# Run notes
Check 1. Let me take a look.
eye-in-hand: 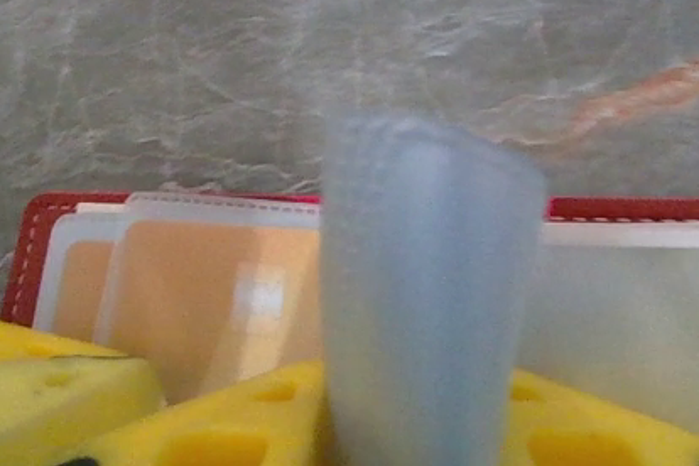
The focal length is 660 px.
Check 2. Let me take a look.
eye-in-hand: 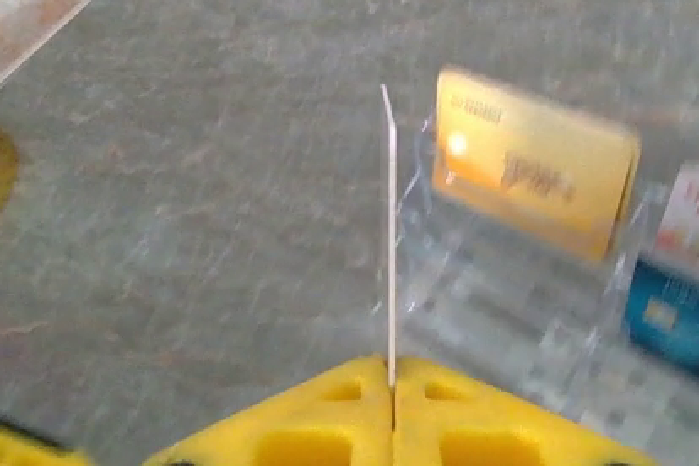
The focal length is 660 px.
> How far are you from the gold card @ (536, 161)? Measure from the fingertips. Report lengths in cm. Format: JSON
{"answer_cm": 18.7}
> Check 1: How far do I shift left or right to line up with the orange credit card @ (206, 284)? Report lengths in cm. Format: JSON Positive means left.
{"left_cm": 3.2}
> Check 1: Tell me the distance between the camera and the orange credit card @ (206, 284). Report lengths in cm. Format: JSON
{"answer_cm": 10.8}
